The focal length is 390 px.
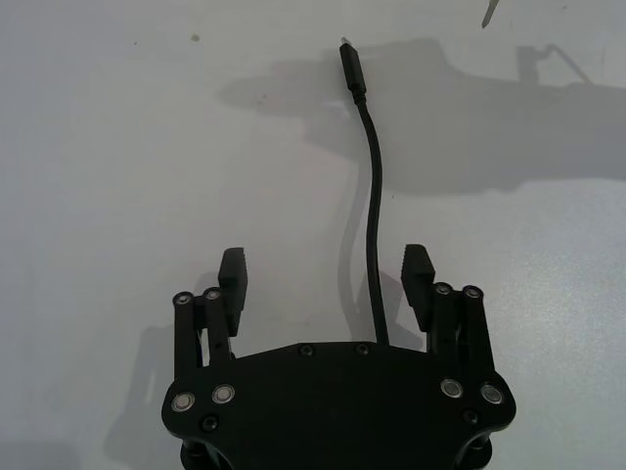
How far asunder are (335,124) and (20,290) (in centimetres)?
18.5

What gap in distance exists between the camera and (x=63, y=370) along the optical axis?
0.586 ft

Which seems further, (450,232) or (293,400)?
(450,232)

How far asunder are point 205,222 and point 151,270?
0.036 meters

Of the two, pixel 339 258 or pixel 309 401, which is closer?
pixel 309 401

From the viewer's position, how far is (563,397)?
0.164 m

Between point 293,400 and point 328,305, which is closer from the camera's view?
point 293,400

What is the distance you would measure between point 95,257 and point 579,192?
0.833ft

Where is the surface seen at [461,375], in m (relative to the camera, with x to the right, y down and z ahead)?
(0.040, 0.037, 0.101)

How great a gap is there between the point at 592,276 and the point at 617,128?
9.6 centimetres

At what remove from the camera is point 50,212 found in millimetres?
201

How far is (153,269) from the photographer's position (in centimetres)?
19.2

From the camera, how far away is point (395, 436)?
8.7 cm

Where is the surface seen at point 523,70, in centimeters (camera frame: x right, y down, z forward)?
(12.8, -10.0, 23.0)

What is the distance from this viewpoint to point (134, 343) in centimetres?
18.3

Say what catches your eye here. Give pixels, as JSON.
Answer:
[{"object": "cable", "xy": [376, 196]}]

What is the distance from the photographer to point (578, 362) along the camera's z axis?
169 mm

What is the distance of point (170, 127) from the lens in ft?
0.717
